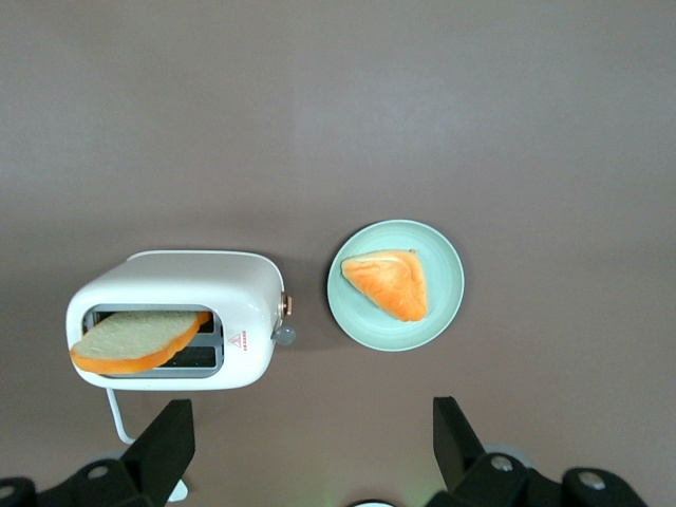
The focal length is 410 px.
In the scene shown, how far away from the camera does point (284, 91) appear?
55.0cm

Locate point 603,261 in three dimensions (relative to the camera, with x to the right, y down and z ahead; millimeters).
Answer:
(406, 11, 629)

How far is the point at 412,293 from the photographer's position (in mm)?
589

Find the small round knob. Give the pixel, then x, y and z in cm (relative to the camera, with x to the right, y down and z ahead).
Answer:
(286,305), at (-7.8, 7.2, 57.1)

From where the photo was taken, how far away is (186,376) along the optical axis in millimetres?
462

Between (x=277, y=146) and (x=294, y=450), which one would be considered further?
(x=294, y=450)

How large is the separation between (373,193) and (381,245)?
76mm

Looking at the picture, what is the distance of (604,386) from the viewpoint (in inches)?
26.73

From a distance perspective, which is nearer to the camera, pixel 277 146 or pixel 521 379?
pixel 277 146

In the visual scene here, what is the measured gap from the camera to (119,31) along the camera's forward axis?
523 mm

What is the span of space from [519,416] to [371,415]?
0.252 metres

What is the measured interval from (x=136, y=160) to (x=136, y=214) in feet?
0.252

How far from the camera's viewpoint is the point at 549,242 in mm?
617

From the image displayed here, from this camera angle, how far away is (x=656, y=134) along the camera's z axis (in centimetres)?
58.9

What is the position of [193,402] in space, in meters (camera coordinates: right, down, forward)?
(-0.237, 0.237, 0.645)

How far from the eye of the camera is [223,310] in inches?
17.43

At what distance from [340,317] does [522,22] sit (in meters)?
0.480
